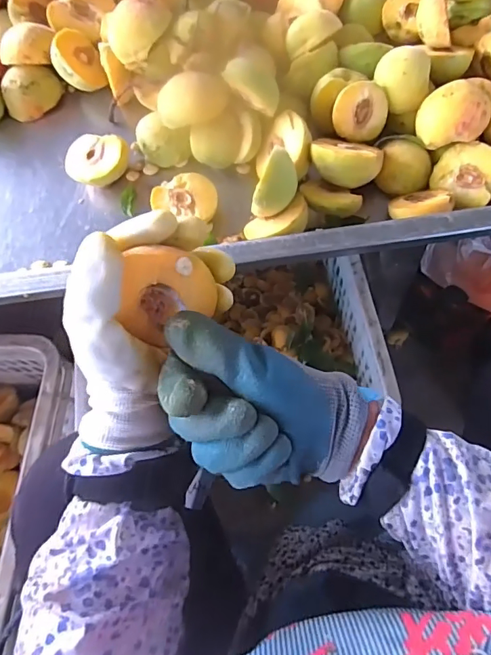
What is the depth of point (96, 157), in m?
0.451
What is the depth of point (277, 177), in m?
0.384
